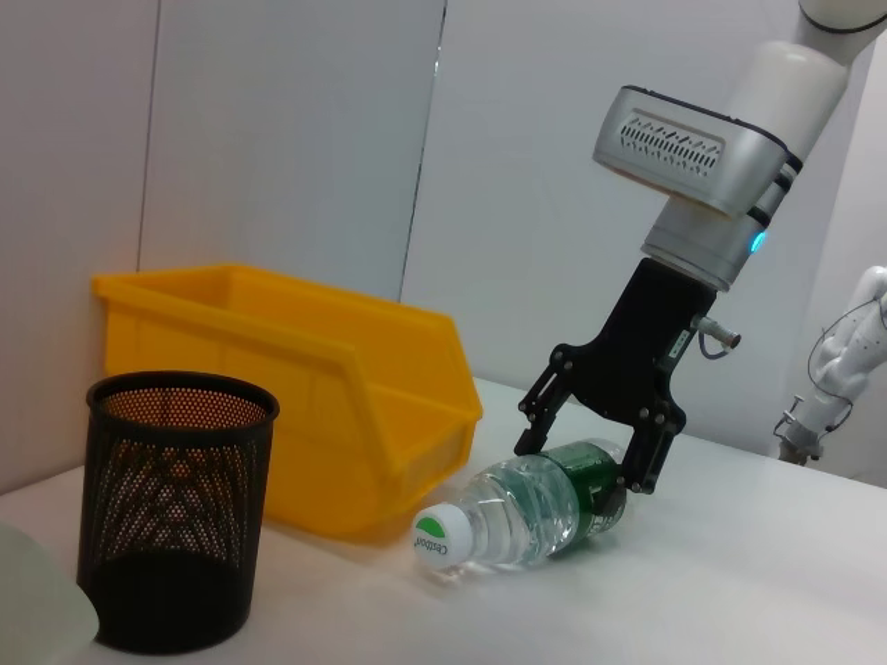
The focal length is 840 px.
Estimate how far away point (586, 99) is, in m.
0.820
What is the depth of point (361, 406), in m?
0.455
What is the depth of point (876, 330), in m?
1.804
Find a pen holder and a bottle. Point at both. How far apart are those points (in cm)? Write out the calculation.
Pen holder: pixel (172, 511), depth ≈ 35.7 cm
Bottle: pixel (520, 511), depth ≈ 46.3 cm
Offset in the image plane ≈ 15.9 cm
Depth offset = 46.3 − 35.7 = 10.6 cm
Distance = √(offset in the image plane² + depth offset²) = √(15.9² + 10.6²) = 19.1 cm
